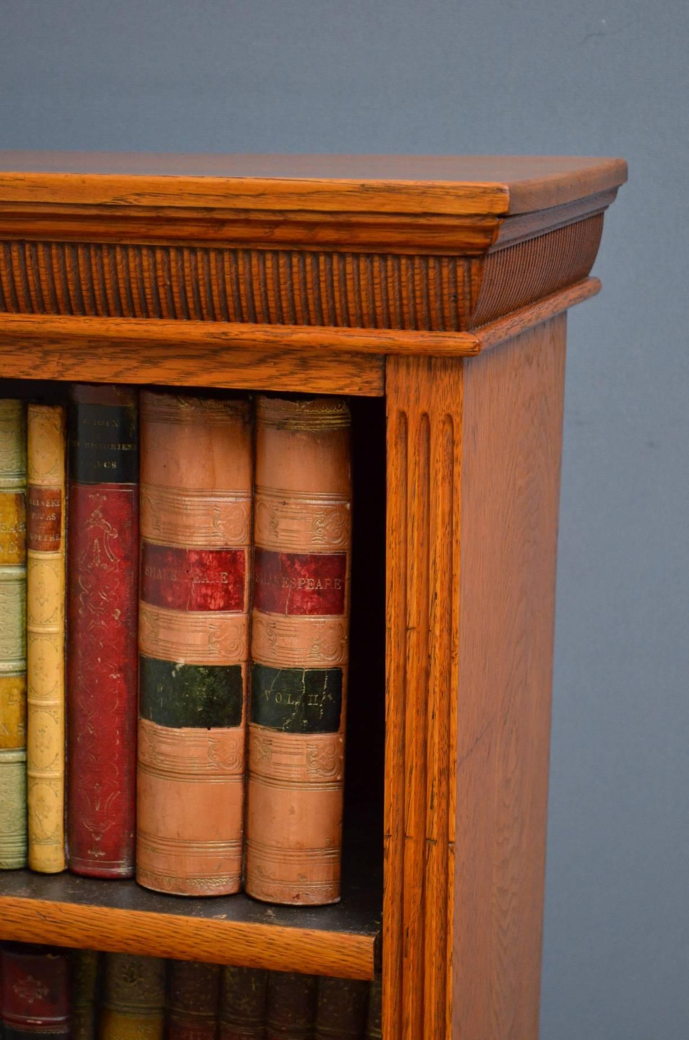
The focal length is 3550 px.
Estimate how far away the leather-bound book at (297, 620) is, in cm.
180.9
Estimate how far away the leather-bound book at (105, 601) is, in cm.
185.2
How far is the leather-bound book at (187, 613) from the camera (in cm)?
182.2
